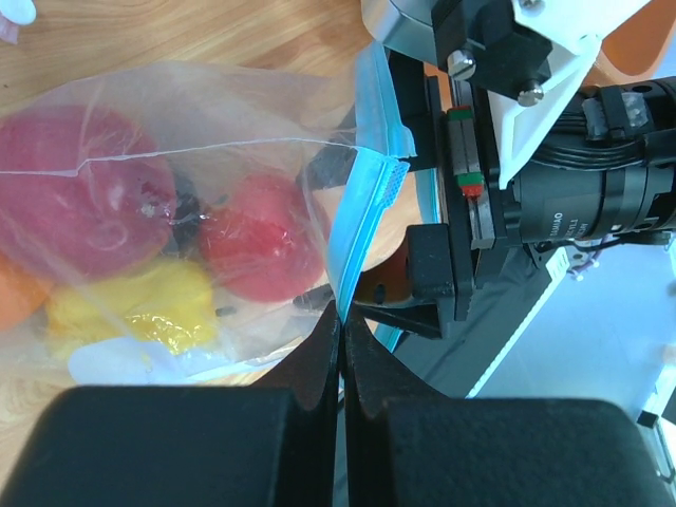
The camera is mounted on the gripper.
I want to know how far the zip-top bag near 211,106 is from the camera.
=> 0.277 m
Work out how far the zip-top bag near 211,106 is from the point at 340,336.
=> 0.224 m
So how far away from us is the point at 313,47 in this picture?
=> 0.333 m
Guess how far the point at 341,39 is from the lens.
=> 0.347 m
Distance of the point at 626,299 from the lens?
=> 0.670 m
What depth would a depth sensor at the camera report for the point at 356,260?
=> 0.124 m
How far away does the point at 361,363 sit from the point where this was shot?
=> 0.091 m
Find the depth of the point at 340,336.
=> 0.113 m
